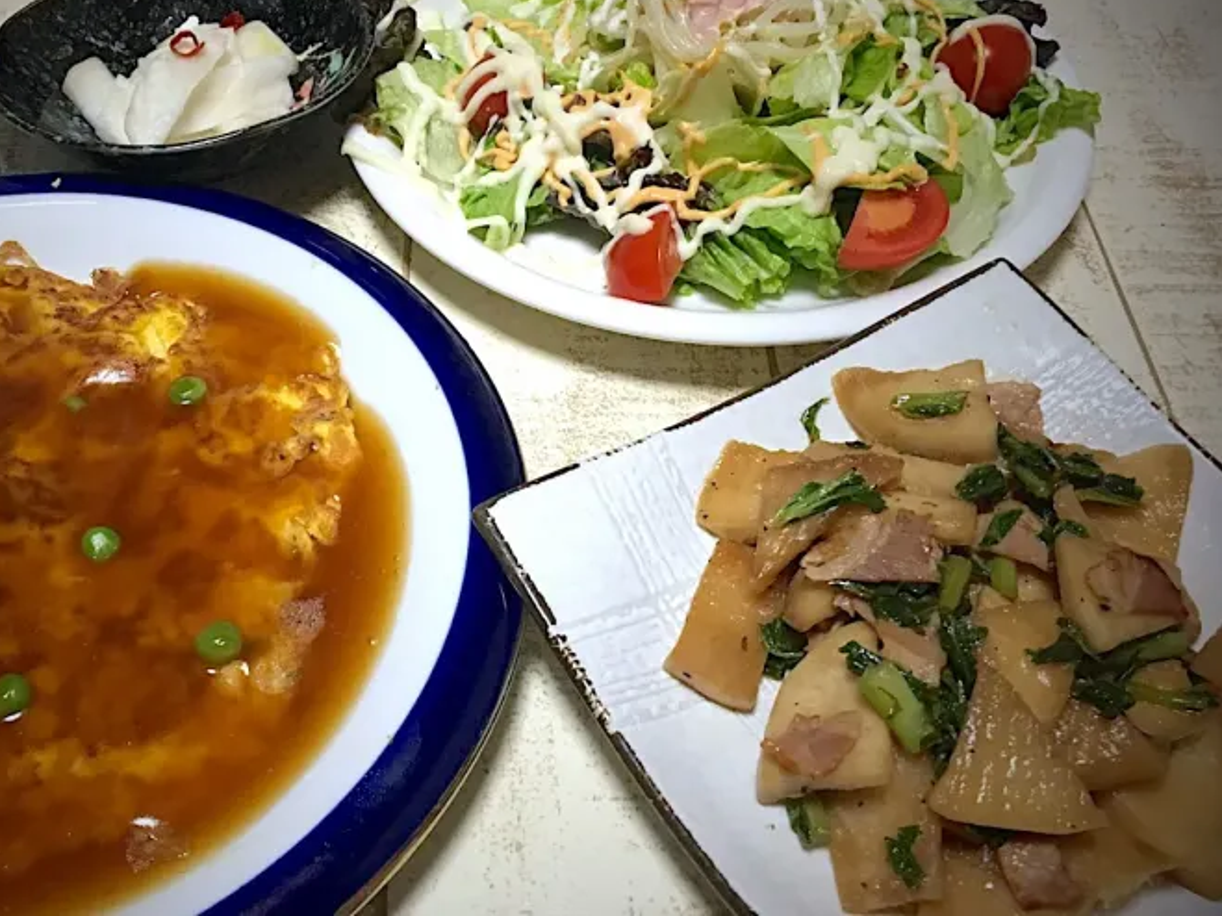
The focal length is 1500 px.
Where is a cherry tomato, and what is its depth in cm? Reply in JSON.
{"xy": [894, 227], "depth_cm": 42.3}
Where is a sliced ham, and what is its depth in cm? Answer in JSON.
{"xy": [876, 549], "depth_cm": 33.6}
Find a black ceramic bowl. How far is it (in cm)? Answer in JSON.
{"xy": [149, 21], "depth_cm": 48.9}
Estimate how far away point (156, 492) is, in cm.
38.4
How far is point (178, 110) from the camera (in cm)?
44.7
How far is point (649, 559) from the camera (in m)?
0.349
